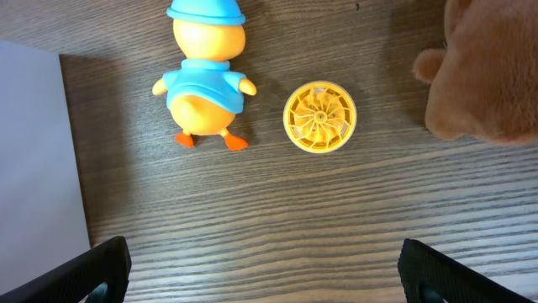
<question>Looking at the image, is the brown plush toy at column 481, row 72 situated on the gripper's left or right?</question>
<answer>Right</answer>
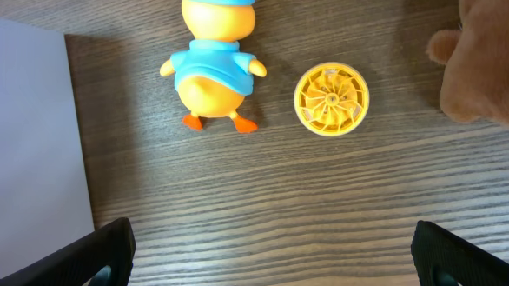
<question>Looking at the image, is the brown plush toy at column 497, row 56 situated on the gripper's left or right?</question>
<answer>Right</answer>
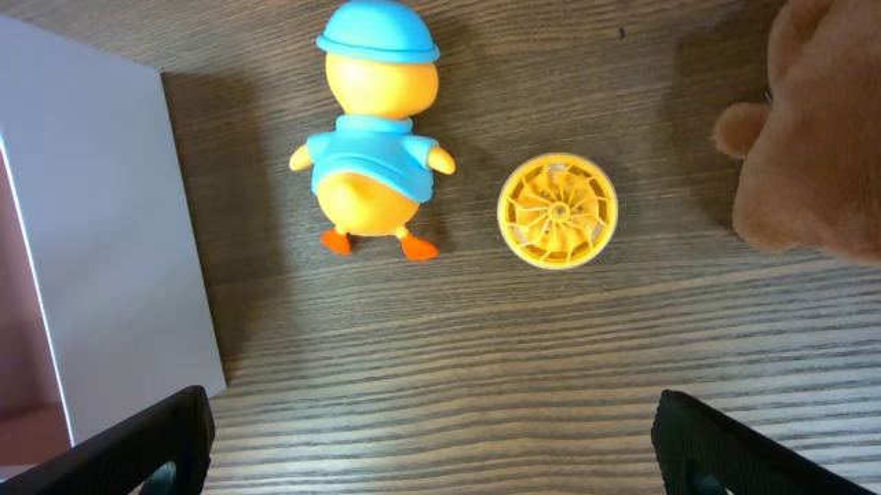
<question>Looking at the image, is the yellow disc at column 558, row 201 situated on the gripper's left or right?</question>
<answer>Right</answer>
